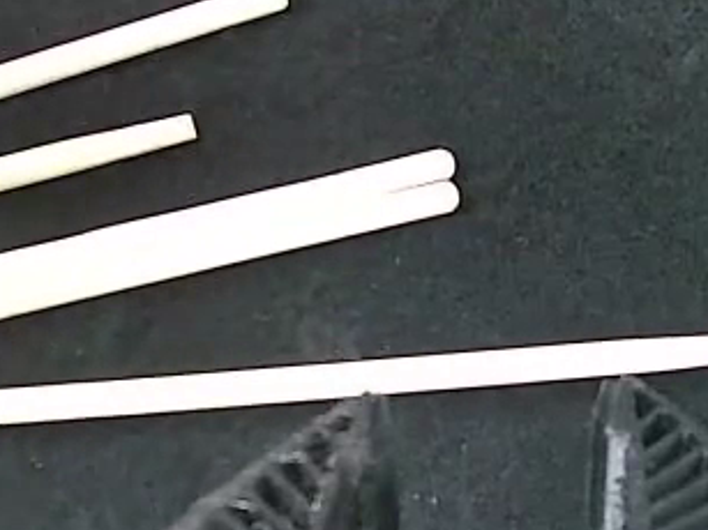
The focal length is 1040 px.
the surface at 483,266 distance from viewpoint - 7.4 inches
est. distance the longest chopstick located at 259,379 to the loose sticks located at 102,256 - 1.4 inches
measured depth of the longest chopstick located at 259,379 - 7.1 inches
lens-to-loose sticks located at 102,256 distance - 7.5 inches
distance camera to the surface at 160,210 - 7.7 inches
